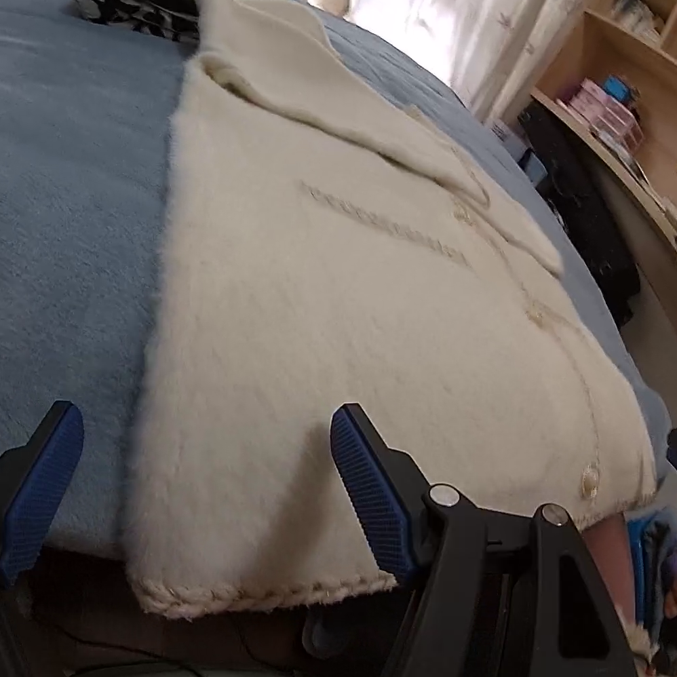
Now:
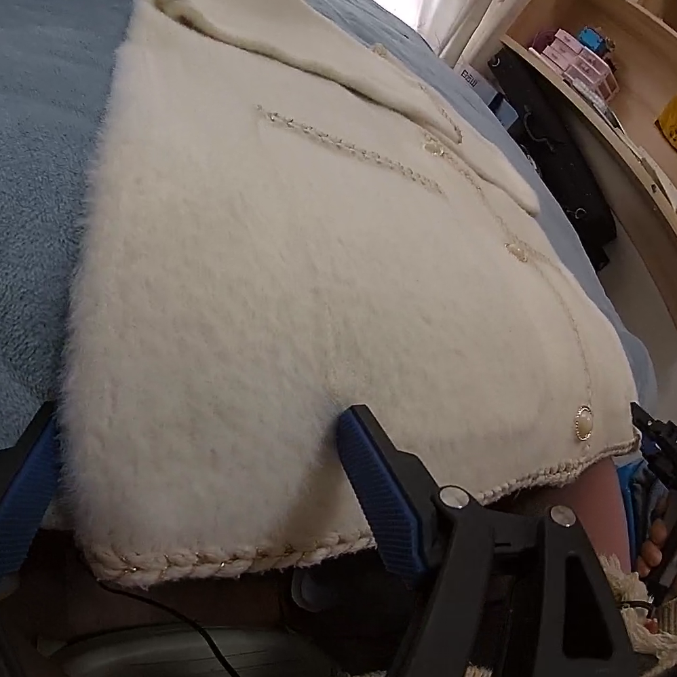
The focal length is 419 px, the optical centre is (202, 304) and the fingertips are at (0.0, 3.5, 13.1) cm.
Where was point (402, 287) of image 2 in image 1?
[427, 359]
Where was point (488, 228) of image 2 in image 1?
[509, 295]
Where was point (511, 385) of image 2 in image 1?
[521, 446]
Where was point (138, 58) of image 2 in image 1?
[192, 129]
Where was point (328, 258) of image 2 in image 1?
[362, 333]
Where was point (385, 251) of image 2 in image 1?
[413, 319]
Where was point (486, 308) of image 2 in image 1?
[503, 374]
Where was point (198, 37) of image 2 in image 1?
[245, 105]
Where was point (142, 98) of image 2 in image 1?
[200, 171]
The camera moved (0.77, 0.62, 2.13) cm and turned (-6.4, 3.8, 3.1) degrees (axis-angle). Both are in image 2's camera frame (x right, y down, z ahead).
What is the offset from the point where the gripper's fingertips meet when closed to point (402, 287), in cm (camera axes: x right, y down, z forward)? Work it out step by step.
In image 1: (427, 359)
Lens distortion: too large to triangulate
Estimated depth ≈ 15.0 cm
Right of the camera ≈ 7.8 cm
Down from the camera ≈ -0.6 cm
Offset = (right, down, depth) - fingertips = (7.8, -0.6, 15.0) - (0.0, 3.5, 13.1) = (7.8, -4.1, 1.9) cm
If I closed now, would that point be between the fingertips? no
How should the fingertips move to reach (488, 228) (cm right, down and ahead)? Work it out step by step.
In image 1: (509, 295)
Lens distortion: too large to triangulate
Estimated depth ≈ 25.0 cm
Right of the camera ≈ 20.8 cm
Down from the camera ≈ -5.5 cm
Offset = (right, down, depth) - fingertips = (20.8, -5.5, 25.0) - (0.0, 3.5, 13.1) = (20.8, -9.0, 11.9) cm
If I closed now, would that point be between the fingertips? no
